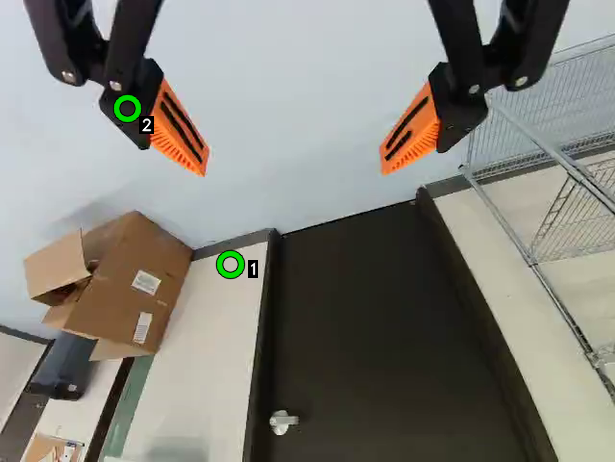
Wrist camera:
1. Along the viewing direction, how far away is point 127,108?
about 10.6 cm
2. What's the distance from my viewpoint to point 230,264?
about 152.3 cm
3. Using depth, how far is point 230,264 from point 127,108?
about 150.5 cm
